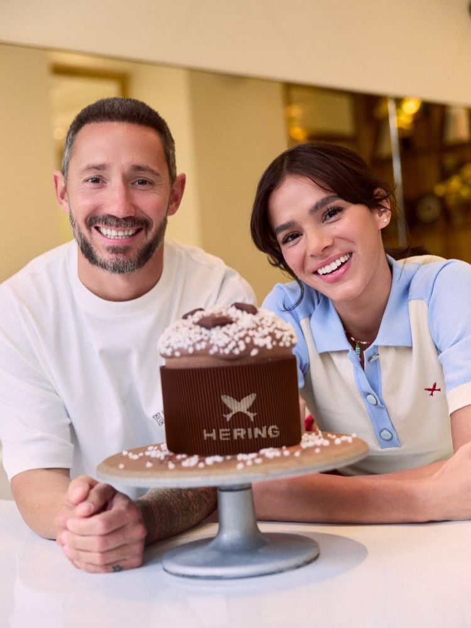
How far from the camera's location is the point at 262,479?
0.90m

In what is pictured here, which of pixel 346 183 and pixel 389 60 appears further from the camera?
pixel 389 60

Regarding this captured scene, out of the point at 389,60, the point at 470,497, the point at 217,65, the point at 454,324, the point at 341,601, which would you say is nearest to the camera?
the point at 341,601

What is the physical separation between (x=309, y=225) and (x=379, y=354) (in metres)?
0.27

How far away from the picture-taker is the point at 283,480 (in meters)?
1.24

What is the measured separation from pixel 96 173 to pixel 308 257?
1.41 feet

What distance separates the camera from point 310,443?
3.42ft

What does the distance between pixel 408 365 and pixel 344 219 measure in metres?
0.30

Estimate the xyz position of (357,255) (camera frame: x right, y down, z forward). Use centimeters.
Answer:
(22, -11, 155)

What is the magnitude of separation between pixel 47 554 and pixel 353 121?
2867 millimetres

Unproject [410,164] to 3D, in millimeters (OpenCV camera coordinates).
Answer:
(827, -709, 3971)

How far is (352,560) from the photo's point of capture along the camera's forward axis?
1025 millimetres

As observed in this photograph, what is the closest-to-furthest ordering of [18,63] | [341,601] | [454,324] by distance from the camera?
[341,601], [454,324], [18,63]

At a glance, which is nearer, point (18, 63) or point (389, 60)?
point (18, 63)

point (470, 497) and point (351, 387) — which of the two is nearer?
point (470, 497)

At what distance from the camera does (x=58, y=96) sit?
266 cm

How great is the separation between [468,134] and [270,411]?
3.56 meters

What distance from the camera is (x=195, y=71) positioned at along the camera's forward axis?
3.09m

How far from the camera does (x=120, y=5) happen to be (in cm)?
288

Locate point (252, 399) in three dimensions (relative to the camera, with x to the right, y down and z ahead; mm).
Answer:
(20, 102, 1011)

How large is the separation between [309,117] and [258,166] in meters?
0.40

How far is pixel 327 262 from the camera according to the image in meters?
1.54

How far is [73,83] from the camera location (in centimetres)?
271
